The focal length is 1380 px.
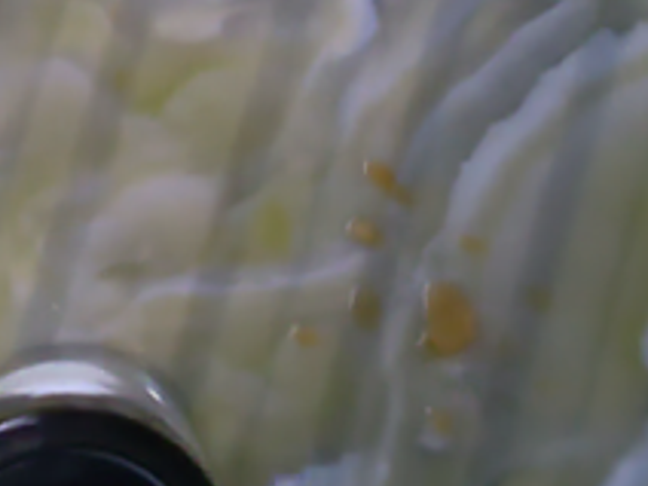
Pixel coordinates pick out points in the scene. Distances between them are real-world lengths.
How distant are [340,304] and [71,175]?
0.08 meters

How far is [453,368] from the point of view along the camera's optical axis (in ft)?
1.20

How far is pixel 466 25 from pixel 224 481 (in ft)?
0.43

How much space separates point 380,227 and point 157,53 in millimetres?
73

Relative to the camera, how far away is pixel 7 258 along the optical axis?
0.35 m

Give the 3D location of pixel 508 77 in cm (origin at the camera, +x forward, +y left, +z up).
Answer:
(36.5, -4.7, 4.3)

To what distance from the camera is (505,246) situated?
36.6 centimetres

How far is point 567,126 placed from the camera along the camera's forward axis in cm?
36.7

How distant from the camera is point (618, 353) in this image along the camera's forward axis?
0.37 metres

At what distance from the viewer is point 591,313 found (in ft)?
1.21

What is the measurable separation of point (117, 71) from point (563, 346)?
0.13 metres

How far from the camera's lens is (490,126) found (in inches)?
14.34

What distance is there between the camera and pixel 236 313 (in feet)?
1.17

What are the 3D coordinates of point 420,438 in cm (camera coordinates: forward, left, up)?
(36.3, -2.4, -4.9)

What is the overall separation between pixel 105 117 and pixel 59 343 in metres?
0.06

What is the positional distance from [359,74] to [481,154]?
37mm

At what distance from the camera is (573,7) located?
367 millimetres

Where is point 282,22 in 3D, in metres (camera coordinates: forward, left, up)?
(0.355, 0.010, 0.057)
